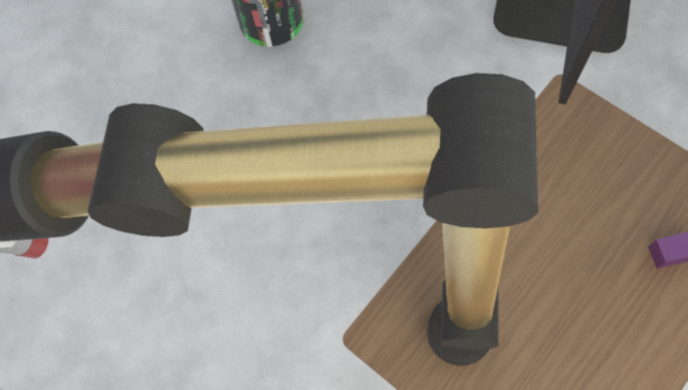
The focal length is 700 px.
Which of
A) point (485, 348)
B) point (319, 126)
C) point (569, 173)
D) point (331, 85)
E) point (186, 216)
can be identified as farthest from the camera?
point (331, 85)

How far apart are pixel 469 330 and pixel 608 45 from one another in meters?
0.454

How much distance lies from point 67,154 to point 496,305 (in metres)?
0.422

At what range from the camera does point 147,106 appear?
0.384 m

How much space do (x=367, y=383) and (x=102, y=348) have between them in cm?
30.2

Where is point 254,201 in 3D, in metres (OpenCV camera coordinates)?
(-0.048, 0.004, 0.372)

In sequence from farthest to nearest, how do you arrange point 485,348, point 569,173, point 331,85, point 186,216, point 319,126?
point 331,85 → point 569,173 → point 485,348 → point 186,216 → point 319,126

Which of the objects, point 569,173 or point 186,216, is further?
point 569,173

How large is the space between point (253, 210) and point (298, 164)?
500 mm

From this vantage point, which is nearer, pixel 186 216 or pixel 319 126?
pixel 319 126

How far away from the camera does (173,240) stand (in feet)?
2.736

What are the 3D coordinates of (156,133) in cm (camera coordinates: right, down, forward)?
(-10.2, -3.3, 38.0)

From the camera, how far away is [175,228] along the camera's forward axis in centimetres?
39.5

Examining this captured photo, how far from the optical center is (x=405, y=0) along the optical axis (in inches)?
37.18

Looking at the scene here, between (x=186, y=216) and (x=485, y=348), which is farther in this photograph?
(x=485, y=348)

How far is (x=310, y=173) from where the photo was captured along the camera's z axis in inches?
13.81

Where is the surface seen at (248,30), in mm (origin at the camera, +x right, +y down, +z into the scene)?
(-123, -211, 900)

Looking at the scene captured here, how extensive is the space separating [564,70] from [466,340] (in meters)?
0.307

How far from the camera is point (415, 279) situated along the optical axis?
0.802 metres

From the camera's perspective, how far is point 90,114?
90.3 centimetres

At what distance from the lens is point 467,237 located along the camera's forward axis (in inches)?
15.96

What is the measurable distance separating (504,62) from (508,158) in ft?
2.024

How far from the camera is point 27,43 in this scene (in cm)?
95.0
